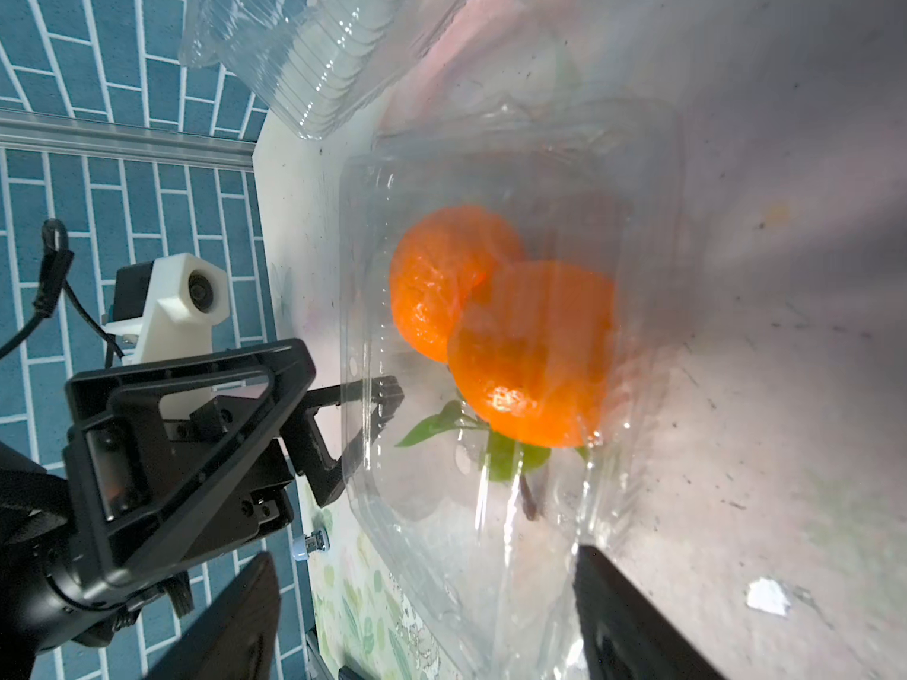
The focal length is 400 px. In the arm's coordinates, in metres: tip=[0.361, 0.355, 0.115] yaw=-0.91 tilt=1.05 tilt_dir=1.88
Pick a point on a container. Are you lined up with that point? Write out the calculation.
Container: pixel (589, 157)
Where the gripper would land, going straight down: (650, 462)
Gap right in the picture ≈ -0.032 m
Gap up in the picture ≈ 0.104 m
Picture right, in the arm's axes = (cos(yaw), sin(yaw)) = (cos(-0.91), sin(-0.91)) = (0.614, -0.790)
Picture up, in the arm's axes = (-sin(yaw), cos(yaw)) = (0.790, 0.614)
Move = gap right × picture right + gap up × picture up = -0.032 × (0.614, -0.790) + 0.104 × (0.790, 0.614) = (0.063, 0.089) m
Target = tip + move = (0.361, 0.355) + (0.063, 0.089) = (0.424, 0.444) m
Distance to move = √(0.063² + 0.089²) = 0.109 m
Lined up (within 0.02 m)? 0.109 ≥ 0.02, so no
